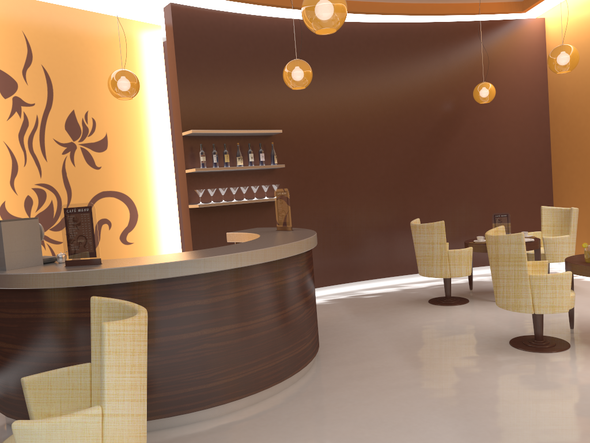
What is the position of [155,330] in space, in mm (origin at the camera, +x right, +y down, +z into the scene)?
(-891, 695, 3271)

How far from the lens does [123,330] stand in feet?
6.97

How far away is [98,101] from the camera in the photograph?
6.15 metres

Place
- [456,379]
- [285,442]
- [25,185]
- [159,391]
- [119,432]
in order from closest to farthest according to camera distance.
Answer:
[119,432] → [285,442] → [159,391] → [456,379] → [25,185]

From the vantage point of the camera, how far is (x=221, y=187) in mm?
6428

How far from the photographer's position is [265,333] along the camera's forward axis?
366cm

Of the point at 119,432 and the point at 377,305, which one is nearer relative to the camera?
the point at 119,432

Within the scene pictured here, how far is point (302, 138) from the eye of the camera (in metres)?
7.01

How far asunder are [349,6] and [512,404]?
5537mm

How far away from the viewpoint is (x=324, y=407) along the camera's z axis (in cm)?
349

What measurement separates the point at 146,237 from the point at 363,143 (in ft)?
10.7

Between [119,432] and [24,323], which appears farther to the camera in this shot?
[24,323]

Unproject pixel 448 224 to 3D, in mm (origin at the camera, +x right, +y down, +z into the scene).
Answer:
(2323, 39, 7728)

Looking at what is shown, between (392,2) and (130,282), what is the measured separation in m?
5.76

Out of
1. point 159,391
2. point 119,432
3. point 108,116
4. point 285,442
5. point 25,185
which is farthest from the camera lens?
point 108,116

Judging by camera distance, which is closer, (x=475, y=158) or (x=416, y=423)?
(x=416, y=423)

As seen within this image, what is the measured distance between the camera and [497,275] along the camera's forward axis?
4.33 m

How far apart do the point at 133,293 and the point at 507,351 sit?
3079 millimetres

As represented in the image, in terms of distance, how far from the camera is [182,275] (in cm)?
326

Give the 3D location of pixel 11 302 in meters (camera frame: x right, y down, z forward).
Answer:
(-1.87, 0.53, 3.37)

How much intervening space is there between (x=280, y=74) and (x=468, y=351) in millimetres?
4292

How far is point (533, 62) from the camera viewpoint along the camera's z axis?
777 cm

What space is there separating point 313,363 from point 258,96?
12.3 ft
